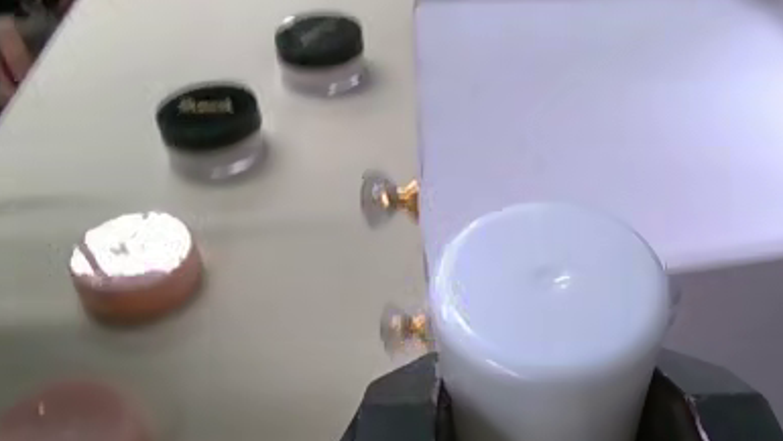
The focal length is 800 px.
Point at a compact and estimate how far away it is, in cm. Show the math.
Pixel: (210, 124)
Opposite edges: (167, 144), (261, 120)
Size in pixels = √((261 − 167)² + (144 − 120)²) = 97 px
Actual size ≈ 4.9 cm
Depth = focal length × actual size / size in pixels = 800 × 4.9 / 97 = 40.4 cm
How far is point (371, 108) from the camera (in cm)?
45.9
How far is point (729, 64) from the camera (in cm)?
24.0
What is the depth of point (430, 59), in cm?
24.9
